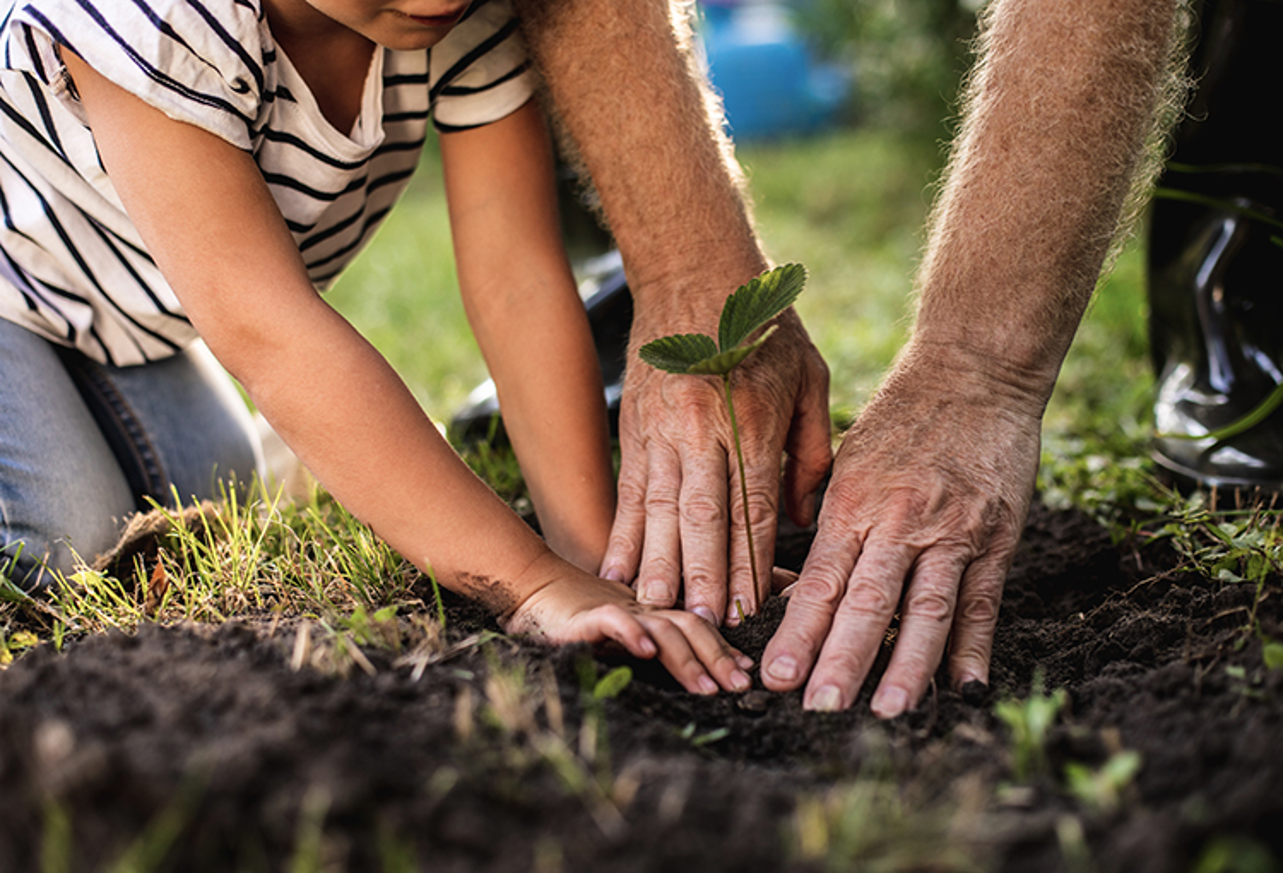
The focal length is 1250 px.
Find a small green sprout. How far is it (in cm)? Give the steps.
Location: (733, 350)
Endpoints: (753, 278), (753, 586)
Size in the image = 586 - 278 = 308 px
True size ≈ 16.0 cm
Distance = focal length × true size / size in the image = 1250 × 16.0 / 308 = 64.9 cm
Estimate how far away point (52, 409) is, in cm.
84.7
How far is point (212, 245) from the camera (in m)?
0.64
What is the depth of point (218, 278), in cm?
63.7
